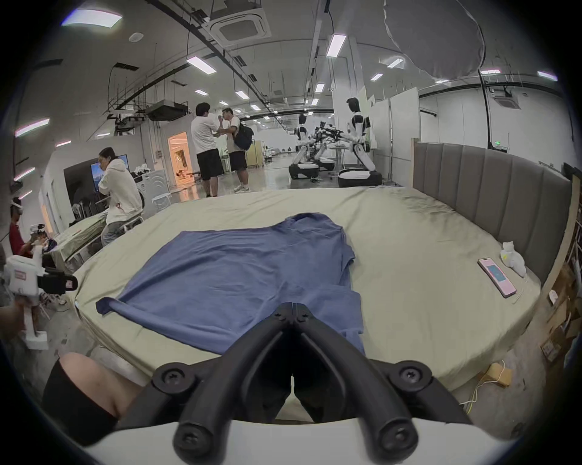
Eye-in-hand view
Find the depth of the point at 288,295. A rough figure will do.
0.34 meters

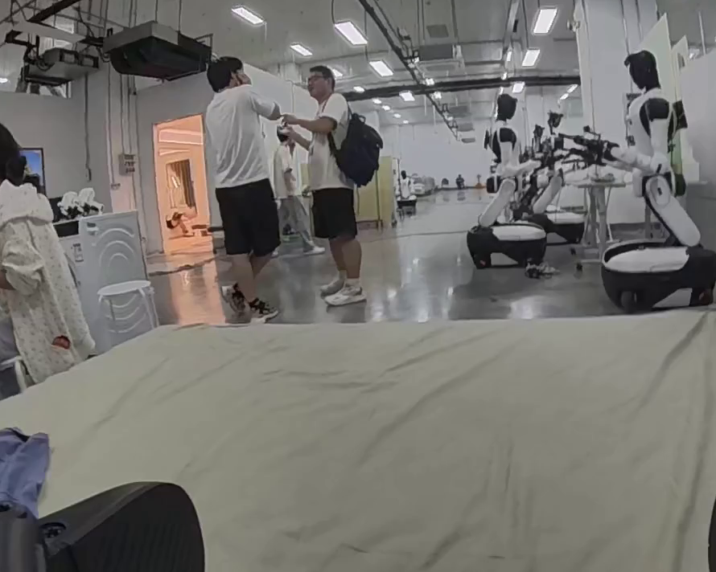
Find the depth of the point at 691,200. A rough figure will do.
3.37 meters

